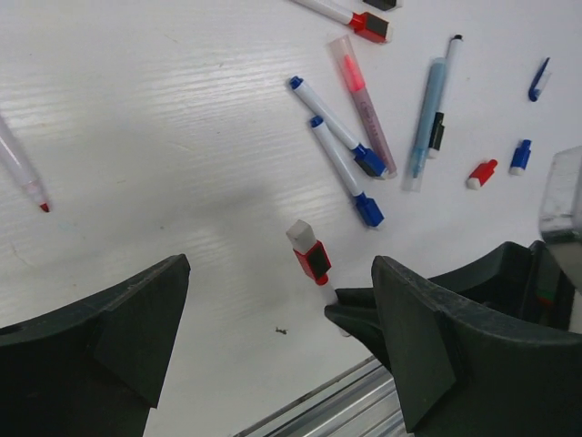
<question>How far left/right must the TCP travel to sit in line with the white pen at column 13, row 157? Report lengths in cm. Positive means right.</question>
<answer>-13.6</answer>
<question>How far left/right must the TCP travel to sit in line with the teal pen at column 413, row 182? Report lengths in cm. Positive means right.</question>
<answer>+11.6</answer>
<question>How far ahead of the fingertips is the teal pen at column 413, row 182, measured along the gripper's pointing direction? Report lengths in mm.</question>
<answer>152</answer>
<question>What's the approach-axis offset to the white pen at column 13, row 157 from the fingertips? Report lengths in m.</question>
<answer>0.058</answer>
